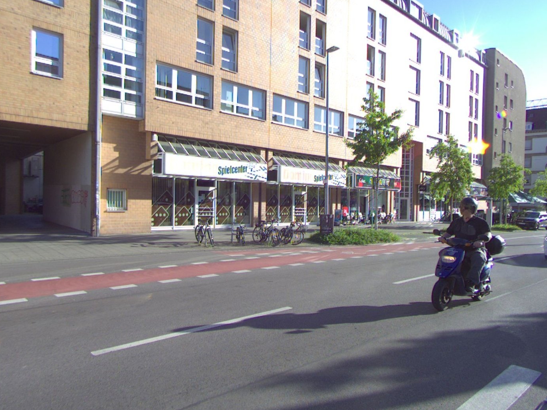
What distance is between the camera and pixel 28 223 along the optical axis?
1890 centimetres

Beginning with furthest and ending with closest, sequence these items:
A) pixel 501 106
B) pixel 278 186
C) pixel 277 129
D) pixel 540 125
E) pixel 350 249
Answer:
pixel 540 125 → pixel 501 106 → pixel 278 186 → pixel 277 129 → pixel 350 249

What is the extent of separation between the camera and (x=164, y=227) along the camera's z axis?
19.5m

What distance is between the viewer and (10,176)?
90.6 feet

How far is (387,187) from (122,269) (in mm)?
26331

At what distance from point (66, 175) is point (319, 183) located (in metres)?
15.2

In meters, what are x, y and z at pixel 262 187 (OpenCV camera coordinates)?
(-0.68, -1.03, 23.99)

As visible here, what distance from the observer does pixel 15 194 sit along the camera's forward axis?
28247 mm

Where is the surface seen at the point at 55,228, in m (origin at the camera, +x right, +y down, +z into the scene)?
(-10.05, 1.04, 17.29)

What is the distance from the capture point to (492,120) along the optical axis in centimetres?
4834

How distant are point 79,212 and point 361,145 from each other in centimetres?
1411

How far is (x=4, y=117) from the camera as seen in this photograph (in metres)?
13.8

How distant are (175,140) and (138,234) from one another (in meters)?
5.27

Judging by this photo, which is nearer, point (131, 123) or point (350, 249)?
point (350, 249)

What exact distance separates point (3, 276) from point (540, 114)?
91358 millimetres

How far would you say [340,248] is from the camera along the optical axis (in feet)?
50.2

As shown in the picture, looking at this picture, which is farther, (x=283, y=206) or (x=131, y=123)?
(x=283, y=206)

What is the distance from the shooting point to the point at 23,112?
14216 mm

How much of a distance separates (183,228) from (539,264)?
1477 cm

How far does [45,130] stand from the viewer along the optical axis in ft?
55.3

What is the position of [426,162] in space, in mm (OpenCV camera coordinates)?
(14079, -3745, 37564)

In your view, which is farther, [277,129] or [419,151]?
[419,151]

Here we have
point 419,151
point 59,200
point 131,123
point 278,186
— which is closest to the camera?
point 131,123
